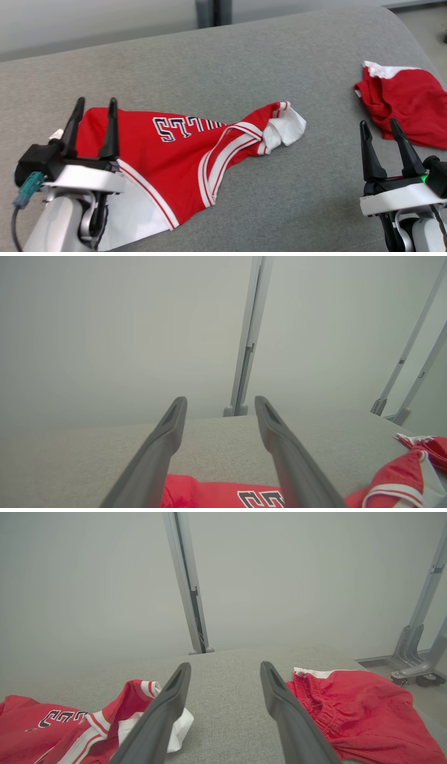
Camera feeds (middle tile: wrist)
### Tell me the distance from the viewpoint to the metal post seen at (250, 336).
a: 0.428 m b: 0.286 m c: 0.190 m d: 0.642 m
d

### Tell me the distance from the viewpoint to point (100, 339).
a: 0.477 m b: 0.969 m c: 0.116 m d: 0.235 m
a

### Tell me the distance from the viewpoint to point (214, 491).
a: 0.119 m b: 0.209 m
b

### Tell me the distance from the viewpoint to point (278, 267).
a: 0.358 m b: 0.560 m
b

### Tell me the distance from the viewpoint to point (64, 487).
a: 1.536 m b: 0.787 m c: 0.403 m d: 0.206 m
d

### Tell me the distance from the viewpoint to point (386, 300).
a: 0.329 m b: 1.143 m c: 0.754 m d: 0.498 m
c

### Work out how far point (100, 339) is from point (64, 487).
a: 0.242 m b: 1.164 m c: 0.690 m d: 0.409 m
d

